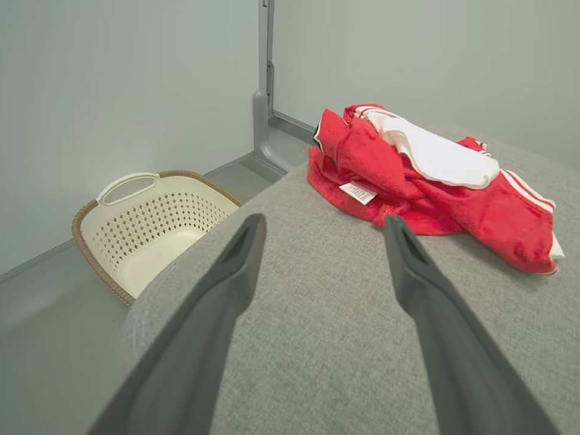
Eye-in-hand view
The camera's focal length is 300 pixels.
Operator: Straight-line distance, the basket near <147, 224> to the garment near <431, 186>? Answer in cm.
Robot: ~59.4 centimeters
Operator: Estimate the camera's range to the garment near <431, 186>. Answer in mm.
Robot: ~241 millimeters
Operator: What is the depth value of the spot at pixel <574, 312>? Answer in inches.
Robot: ~7.3 inches
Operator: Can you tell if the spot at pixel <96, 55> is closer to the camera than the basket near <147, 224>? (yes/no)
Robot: yes
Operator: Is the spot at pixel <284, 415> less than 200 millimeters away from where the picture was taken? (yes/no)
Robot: yes
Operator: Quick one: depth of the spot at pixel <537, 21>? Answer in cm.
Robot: ~49.9 centimeters
